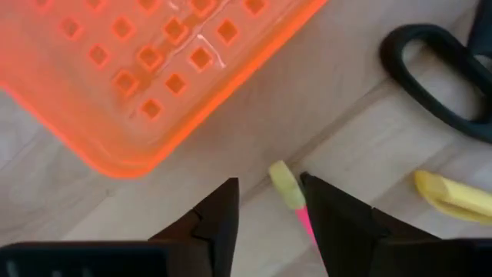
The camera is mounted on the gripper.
Which way to the yellow highlighter @ [460, 200] from the tool tip, left or right?
Right
How far away does the yellow highlighter @ [460, 200] sit from the point where this was shot?
5.0in
